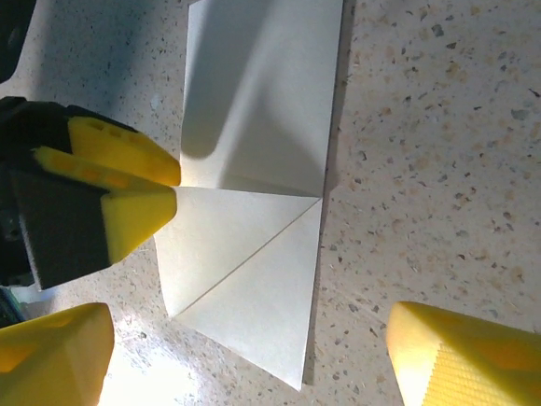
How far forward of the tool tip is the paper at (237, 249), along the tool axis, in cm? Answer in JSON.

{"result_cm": 9.4}

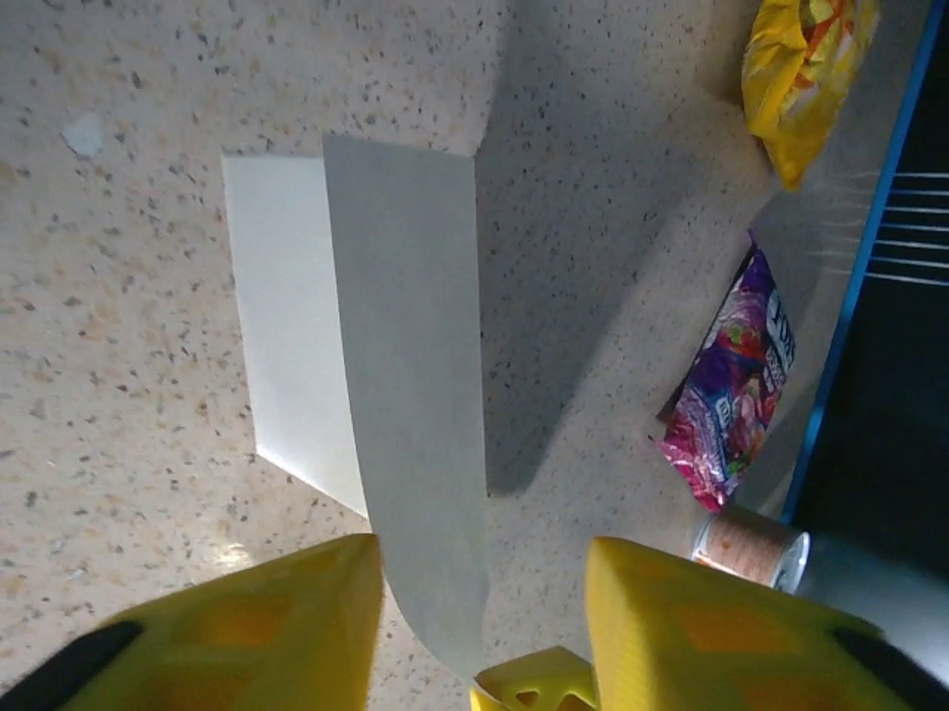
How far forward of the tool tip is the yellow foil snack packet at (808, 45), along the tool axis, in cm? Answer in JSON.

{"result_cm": 27.4}

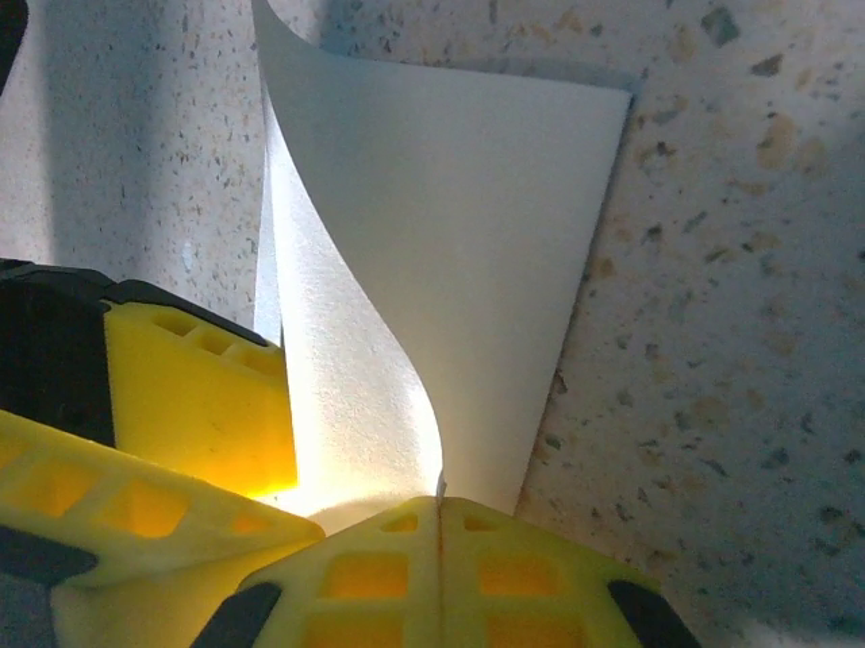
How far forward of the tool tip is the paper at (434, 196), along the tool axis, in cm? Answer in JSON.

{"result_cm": 2.6}

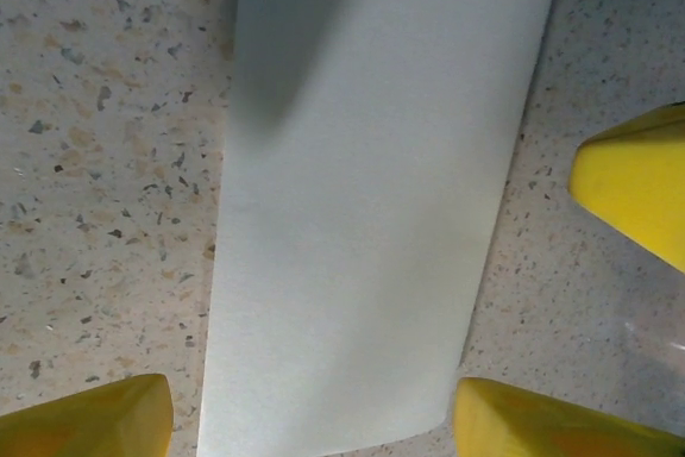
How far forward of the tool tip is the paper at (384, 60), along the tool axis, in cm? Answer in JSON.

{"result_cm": 6.5}

